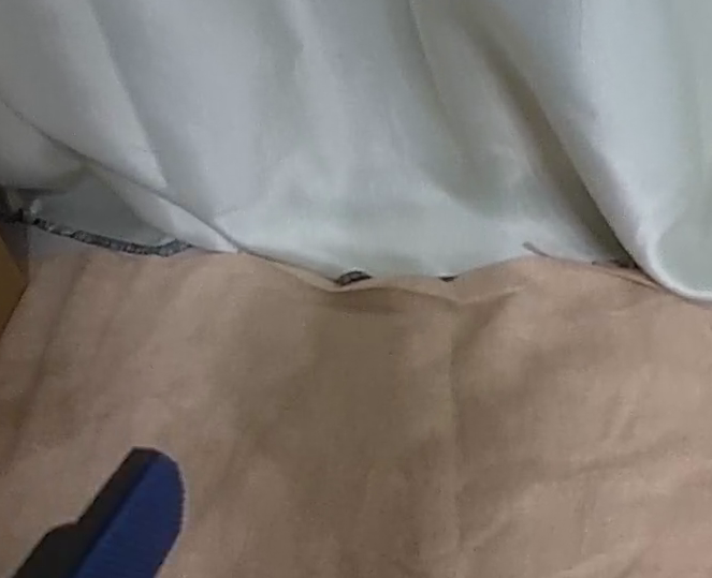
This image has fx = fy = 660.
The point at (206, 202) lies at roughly 16.8 in from the camera.
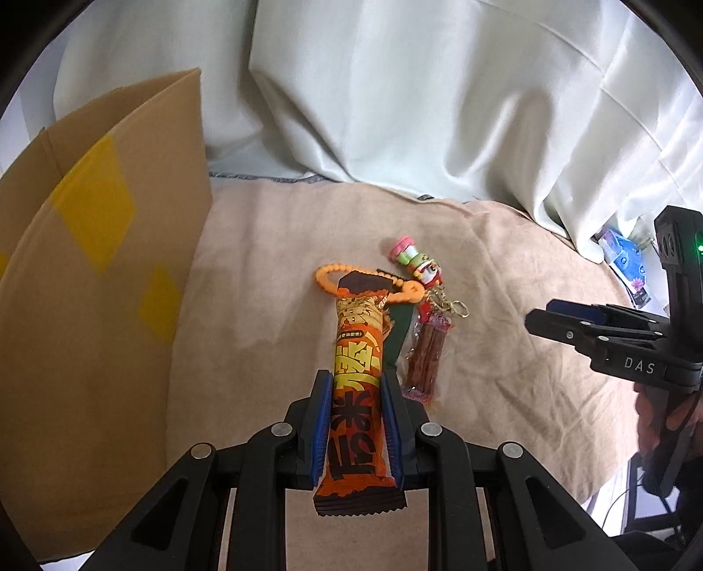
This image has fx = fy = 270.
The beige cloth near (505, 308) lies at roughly 10.6 in from the camera.
